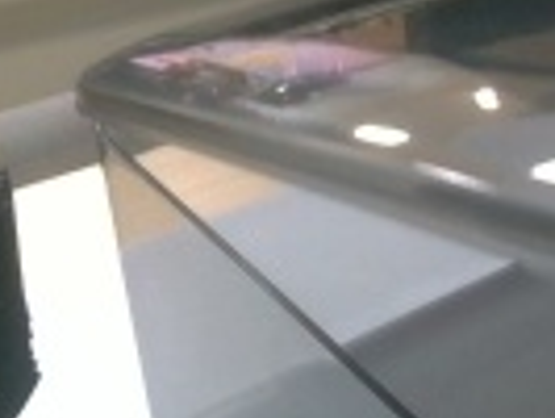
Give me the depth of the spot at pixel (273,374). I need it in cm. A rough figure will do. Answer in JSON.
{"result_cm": 14}
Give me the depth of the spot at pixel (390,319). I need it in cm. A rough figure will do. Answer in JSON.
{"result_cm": 28}
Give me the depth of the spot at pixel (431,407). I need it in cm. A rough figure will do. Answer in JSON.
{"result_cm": 25}
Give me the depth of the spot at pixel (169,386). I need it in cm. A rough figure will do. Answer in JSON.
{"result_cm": 19}
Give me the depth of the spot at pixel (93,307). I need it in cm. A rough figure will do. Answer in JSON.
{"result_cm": 29}
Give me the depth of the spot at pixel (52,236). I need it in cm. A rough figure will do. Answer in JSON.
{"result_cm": 37}
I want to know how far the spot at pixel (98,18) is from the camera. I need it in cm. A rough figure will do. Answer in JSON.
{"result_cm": 148}
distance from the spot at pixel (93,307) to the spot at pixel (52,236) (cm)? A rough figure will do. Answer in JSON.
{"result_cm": 9}
